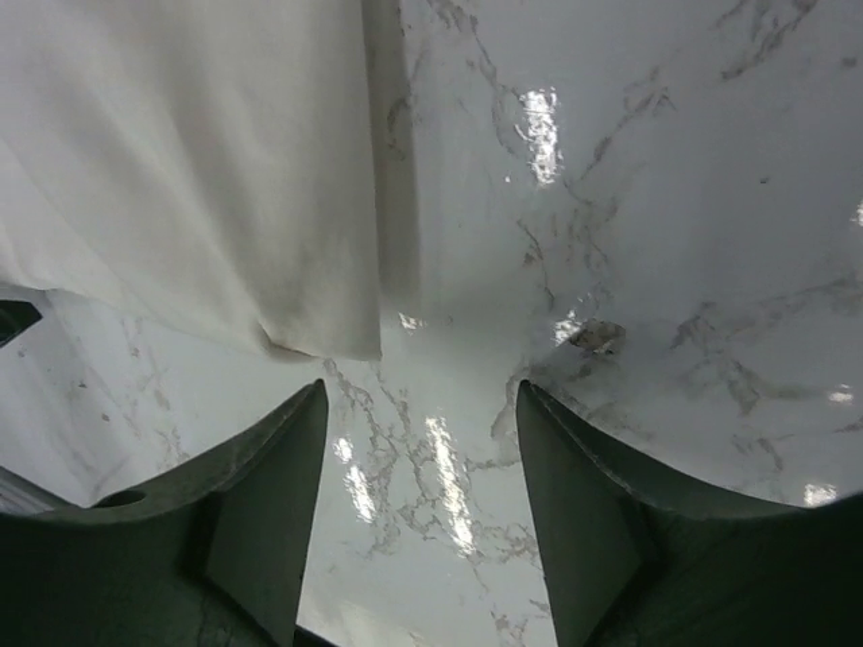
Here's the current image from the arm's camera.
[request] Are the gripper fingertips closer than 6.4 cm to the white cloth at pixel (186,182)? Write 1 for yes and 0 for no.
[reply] 0
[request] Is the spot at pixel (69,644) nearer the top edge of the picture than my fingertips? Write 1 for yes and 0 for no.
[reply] 0
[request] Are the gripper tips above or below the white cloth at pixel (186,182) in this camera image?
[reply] below
